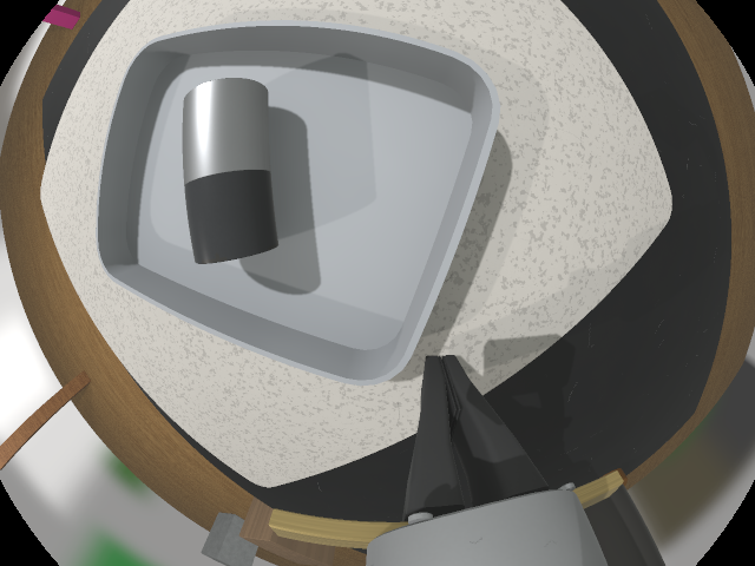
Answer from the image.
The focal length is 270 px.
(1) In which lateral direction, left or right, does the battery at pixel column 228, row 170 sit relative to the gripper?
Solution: left
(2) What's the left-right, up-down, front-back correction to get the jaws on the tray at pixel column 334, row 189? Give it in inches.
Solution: left by 2 in, up by 3 in, forward by 0 in
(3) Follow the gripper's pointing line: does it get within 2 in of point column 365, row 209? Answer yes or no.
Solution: no
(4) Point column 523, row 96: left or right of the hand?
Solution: right
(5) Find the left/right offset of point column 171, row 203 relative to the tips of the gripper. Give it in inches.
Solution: left by 5 in
